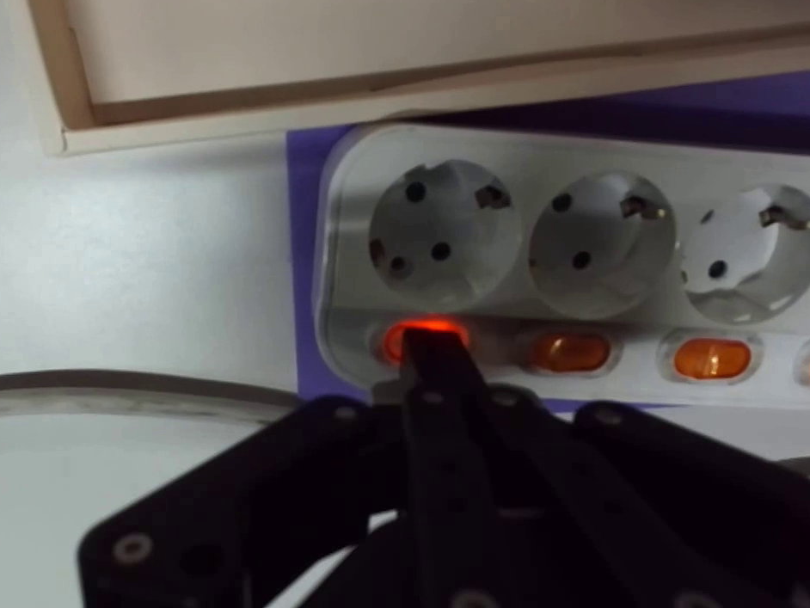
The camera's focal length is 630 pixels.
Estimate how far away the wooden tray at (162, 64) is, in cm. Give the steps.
True span: about 20.1 cm
Edge pixels: (27, 71), (784, 71)
Span in pixels = 784 - 27 = 757 px
Distance = focal length * true span / span in pixels = 630 * 20.1 / 757 = 16.7 cm
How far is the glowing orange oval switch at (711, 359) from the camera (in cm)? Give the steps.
True span: about 2.2 cm
Edge pixels: (674, 359), (751, 359)
Span in pixels = 751 - 674 = 77 px
Distance = focal length * true span / span in pixels = 630 * 2.2 / 77 = 18.0 cm
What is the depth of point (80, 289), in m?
0.20
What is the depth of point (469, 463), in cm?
9.8
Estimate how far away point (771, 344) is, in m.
0.18
